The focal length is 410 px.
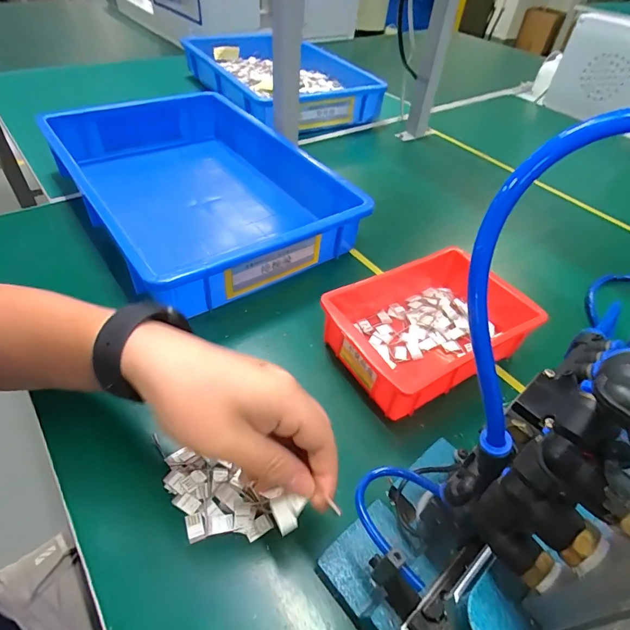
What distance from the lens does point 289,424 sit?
234 millimetres

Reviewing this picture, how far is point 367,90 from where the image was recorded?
805 millimetres

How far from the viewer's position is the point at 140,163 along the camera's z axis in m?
0.643

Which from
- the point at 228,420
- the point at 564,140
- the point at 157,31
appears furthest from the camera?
the point at 157,31

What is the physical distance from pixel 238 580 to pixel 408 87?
0.966m

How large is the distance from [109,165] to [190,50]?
0.402m

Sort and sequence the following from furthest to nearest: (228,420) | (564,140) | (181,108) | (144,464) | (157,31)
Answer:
(157,31)
(181,108)
(144,464)
(228,420)
(564,140)

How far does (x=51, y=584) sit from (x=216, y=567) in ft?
0.886

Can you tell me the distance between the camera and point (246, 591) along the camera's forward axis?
0.279 m

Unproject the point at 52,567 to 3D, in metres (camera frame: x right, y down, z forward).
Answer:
(-0.284, 0.272, 0.438)

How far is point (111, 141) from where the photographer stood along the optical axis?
2.060ft

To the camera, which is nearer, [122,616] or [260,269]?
[122,616]

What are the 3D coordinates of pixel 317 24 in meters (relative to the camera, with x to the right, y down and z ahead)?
(0.009, -0.829, 1.156)

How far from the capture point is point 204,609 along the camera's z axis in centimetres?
27.2

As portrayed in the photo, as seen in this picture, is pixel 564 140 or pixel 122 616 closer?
pixel 564 140

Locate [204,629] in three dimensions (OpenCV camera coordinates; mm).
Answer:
(-72, 205, 264)

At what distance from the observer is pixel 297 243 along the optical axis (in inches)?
18.07

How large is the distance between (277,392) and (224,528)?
5.44 inches

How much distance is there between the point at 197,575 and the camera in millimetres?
284

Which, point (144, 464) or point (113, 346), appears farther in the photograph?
point (144, 464)

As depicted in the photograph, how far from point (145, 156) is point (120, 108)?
7.2cm

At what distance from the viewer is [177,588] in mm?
278

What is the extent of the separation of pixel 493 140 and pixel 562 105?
6.85 inches
